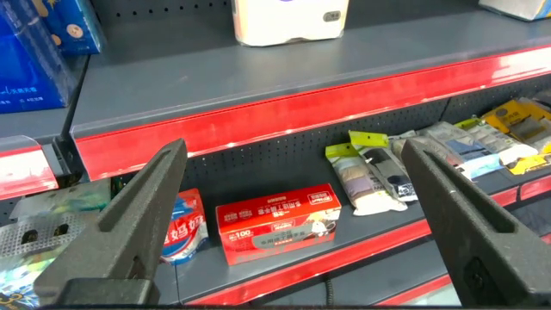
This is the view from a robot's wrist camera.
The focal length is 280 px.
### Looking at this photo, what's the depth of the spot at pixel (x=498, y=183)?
72.2 cm.

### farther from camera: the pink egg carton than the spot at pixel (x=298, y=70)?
Not in the image.

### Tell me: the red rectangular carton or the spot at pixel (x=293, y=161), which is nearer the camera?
The red rectangular carton.

